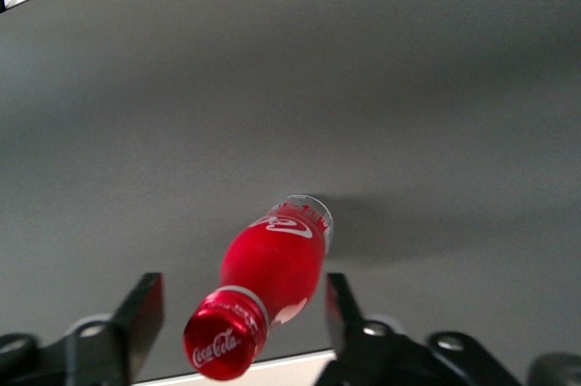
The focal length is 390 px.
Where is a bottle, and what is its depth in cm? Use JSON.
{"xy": [274, 265], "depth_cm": 16.6}
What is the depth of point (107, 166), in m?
0.345
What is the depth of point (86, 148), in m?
0.350
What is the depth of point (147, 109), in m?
0.335
